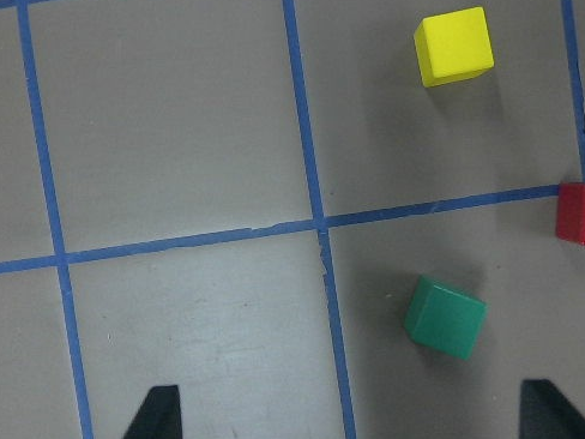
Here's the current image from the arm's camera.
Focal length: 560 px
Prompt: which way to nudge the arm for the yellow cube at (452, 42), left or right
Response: Right.

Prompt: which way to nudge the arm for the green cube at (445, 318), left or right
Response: Right.

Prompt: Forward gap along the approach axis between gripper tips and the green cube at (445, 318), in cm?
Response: Roughly 28.2 centimetres.

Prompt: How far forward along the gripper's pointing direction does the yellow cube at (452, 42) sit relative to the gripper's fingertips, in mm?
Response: Roughly 302 millimetres.

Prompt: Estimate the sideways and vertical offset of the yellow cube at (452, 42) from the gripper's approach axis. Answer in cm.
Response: Right 10.4 centimetres and up 14.6 centimetres.

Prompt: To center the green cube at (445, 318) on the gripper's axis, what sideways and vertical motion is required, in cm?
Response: Right 10.0 centimetres and down 7.4 centimetres.

